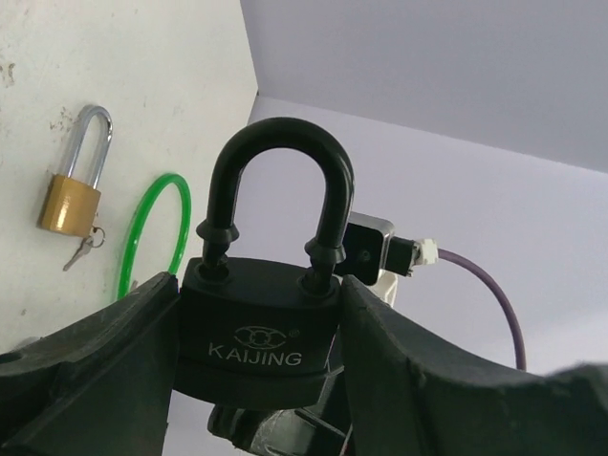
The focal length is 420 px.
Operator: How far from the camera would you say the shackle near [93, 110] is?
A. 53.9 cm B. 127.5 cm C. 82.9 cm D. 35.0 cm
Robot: D
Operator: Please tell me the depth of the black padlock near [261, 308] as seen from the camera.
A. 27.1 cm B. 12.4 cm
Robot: B
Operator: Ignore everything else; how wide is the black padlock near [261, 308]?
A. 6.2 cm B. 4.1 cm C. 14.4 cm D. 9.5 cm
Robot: B
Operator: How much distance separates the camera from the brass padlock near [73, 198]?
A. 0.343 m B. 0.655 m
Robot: A
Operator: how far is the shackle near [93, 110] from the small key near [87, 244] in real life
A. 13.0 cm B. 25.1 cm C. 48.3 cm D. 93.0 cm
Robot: A
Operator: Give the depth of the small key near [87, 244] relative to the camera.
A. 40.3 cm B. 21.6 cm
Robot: A
